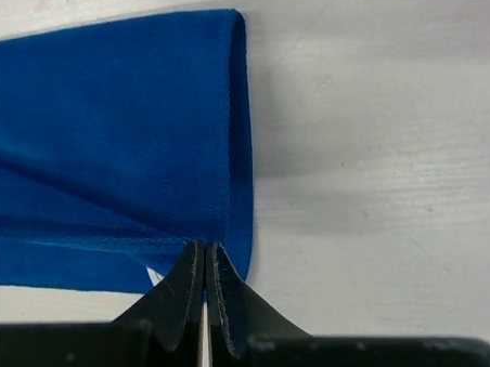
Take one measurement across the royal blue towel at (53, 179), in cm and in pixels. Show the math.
Real size ≈ 15.4 cm
Edge pixels: (53, 33), (53, 287)
Apparent size = 287 - 33 = 254 px
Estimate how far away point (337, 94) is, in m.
0.191
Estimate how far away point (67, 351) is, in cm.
3.3
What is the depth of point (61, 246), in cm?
25.4
